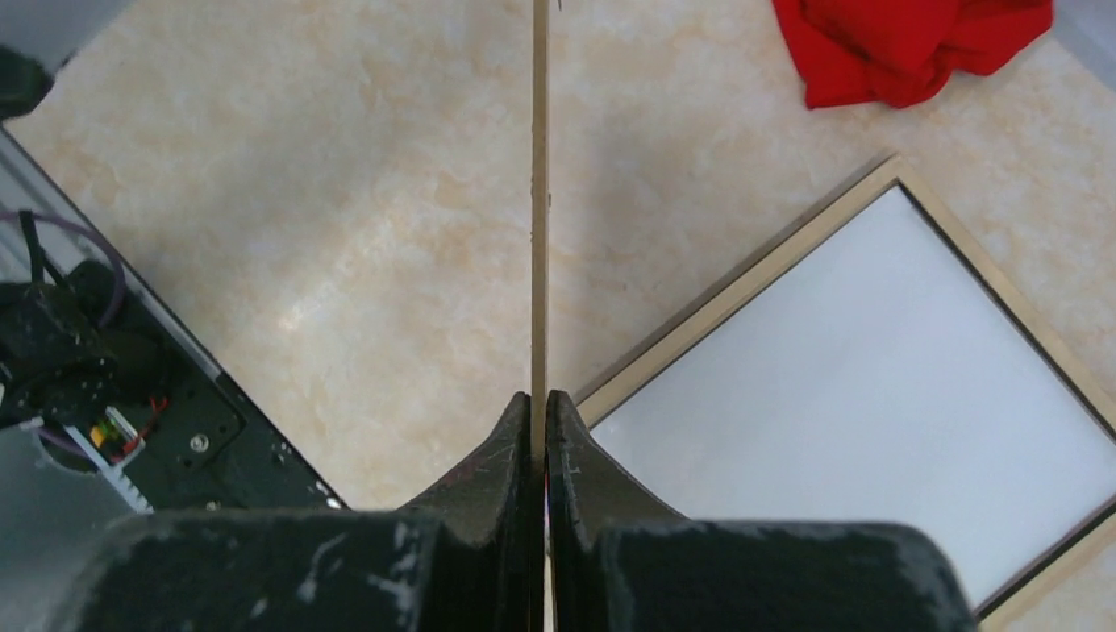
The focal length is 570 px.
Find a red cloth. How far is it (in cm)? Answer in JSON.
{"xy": [877, 49], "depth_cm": 41.3}
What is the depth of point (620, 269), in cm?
47.5
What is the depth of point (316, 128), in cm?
48.9
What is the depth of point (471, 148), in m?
0.484
